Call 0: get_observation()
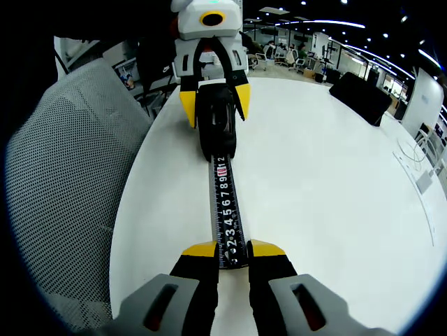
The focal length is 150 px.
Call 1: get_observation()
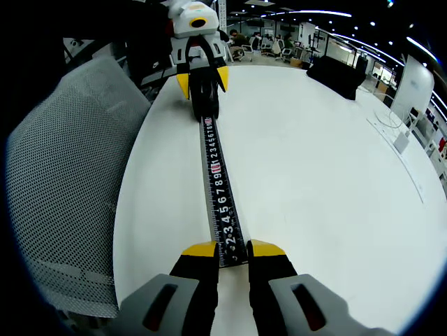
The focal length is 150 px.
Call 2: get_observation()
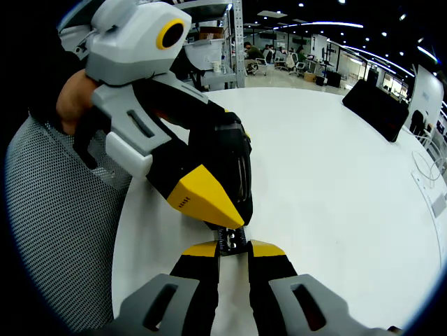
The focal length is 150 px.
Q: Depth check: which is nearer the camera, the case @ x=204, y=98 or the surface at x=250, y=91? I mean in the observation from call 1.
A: The case @ x=204, y=98.
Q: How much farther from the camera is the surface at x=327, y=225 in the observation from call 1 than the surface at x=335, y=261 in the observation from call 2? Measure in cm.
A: 3.2 cm.
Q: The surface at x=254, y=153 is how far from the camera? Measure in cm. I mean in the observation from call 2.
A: 20.3 cm.
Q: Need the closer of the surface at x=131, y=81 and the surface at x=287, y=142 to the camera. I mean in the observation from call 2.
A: The surface at x=131, y=81.
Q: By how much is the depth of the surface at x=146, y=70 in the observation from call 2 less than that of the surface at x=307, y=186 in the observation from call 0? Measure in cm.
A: 7.6 cm.
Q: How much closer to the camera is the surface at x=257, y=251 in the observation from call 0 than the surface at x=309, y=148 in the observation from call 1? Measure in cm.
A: 11.0 cm.
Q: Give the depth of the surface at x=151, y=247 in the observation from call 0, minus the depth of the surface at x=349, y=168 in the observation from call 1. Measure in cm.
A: -5.2 cm.
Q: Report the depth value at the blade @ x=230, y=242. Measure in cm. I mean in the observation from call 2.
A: 11.3 cm.
